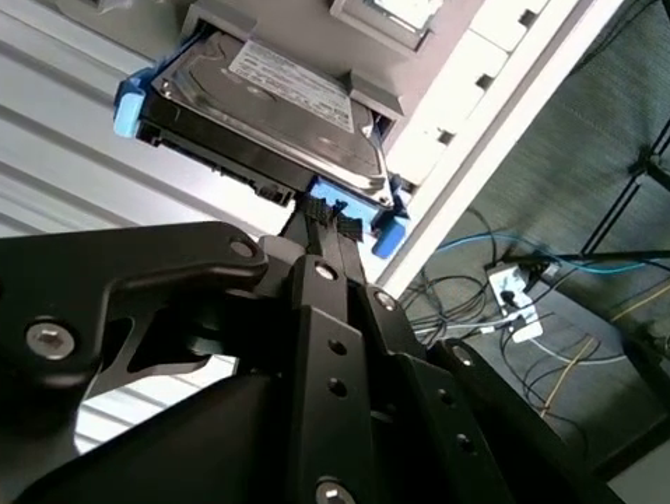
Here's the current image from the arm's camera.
The spot at (270,205) or the spot at (164,245), which one's closer?
a: the spot at (164,245)
b: the spot at (270,205)
Answer: a
The spot at (301,448) or the spot at (583,195), which one's closer?
a: the spot at (583,195)
b: the spot at (301,448)
Answer: b
The spot at (127,108) or the spot at (374,331), which one's closer?
a: the spot at (127,108)
b: the spot at (374,331)
Answer: b
What's the distance to the spot at (167,49) from the camera position?
a: 0.326 m
b: 0.170 m
Answer: a
How far does the spot at (164,245) sit from the spot at (301,448)?
a: 0.049 m
b: 0.031 m
Answer: a
Roughly how far is the spot at (127,108) from the spot at (583,195) in the actual scene?
a: 1.261 m
b: 2.240 m
c: 0.400 m
d: 0.710 m
Answer: a
